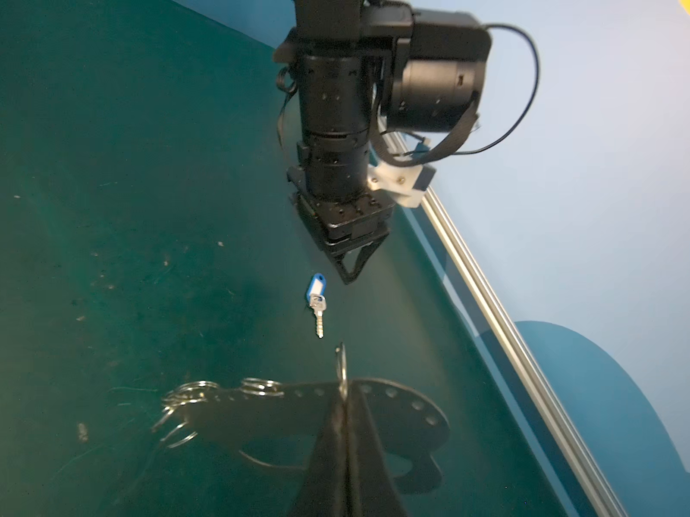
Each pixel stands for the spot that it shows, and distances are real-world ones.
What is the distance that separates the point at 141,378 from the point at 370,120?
0.269 meters

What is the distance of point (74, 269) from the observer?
24.7cm

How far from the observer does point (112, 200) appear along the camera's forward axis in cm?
29.2

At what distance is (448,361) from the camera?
516 mm

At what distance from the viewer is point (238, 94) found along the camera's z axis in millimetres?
511

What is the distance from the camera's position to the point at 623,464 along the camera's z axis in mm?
476

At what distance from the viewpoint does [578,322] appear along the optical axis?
49.8cm

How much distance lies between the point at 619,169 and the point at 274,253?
0.533 meters

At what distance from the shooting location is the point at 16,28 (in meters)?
0.310

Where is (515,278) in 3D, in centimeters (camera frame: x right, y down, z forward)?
(32.1, 3.3, 55.7)

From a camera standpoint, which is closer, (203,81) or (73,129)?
(73,129)

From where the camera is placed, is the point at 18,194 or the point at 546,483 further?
the point at 546,483

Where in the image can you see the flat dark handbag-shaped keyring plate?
(265,416)

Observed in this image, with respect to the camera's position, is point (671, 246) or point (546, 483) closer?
point (671, 246)

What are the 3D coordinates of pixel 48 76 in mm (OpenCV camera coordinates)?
(-335, -192, 307)

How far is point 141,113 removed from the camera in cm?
36.2

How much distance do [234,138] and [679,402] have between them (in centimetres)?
74.3

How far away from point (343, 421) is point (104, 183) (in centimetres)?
35.0
